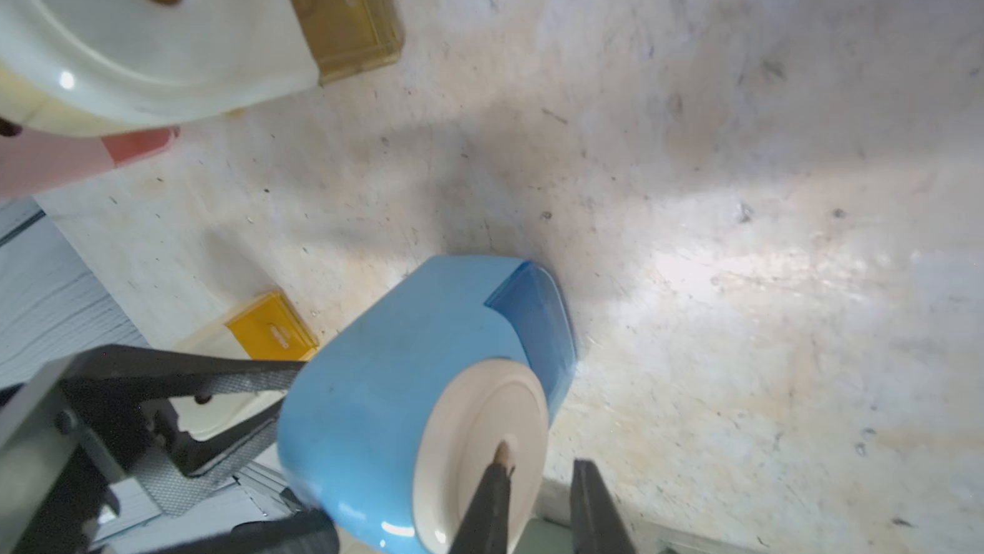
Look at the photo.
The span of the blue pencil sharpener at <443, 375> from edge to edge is 8 centimetres.
